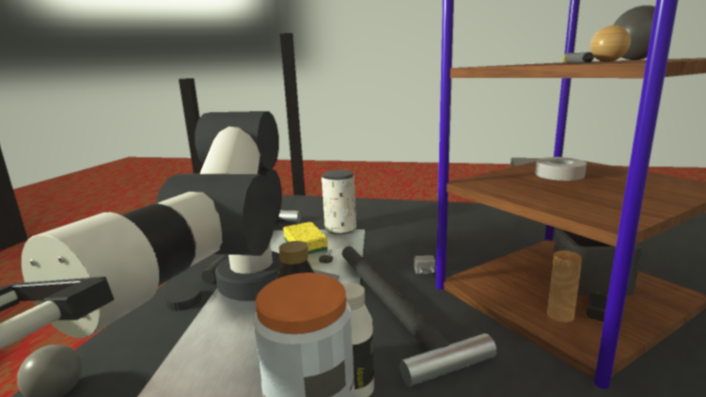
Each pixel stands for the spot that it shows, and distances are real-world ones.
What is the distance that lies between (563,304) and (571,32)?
42.4 centimetres

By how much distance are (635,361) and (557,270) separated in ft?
0.41

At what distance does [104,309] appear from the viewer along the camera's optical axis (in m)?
0.28

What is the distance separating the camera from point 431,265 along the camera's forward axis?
67.7 cm

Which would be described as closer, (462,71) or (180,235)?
(180,235)

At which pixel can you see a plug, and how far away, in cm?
(425,264), 67.6 cm

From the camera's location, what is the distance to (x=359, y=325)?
1.333 feet

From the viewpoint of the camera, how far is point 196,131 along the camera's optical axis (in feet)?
1.90

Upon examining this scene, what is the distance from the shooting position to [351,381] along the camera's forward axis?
370mm

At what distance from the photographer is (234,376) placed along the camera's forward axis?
0.47 meters

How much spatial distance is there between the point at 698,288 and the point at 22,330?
2.587 ft

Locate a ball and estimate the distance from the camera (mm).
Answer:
(49, 373), 426 mm

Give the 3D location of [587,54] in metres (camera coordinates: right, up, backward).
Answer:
(0.254, 0.157, -0.449)

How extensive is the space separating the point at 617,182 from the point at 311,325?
46.5 centimetres

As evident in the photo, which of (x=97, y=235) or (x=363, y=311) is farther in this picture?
(x=363, y=311)

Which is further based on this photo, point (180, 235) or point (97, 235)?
point (180, 235)

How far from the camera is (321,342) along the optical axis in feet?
1.08

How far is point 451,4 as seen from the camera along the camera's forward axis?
1.683 ft

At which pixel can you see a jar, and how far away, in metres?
(305, 355), 0.327 metres

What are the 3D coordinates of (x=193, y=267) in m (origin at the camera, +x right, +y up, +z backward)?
(-0.284, -0.123, -0.739)
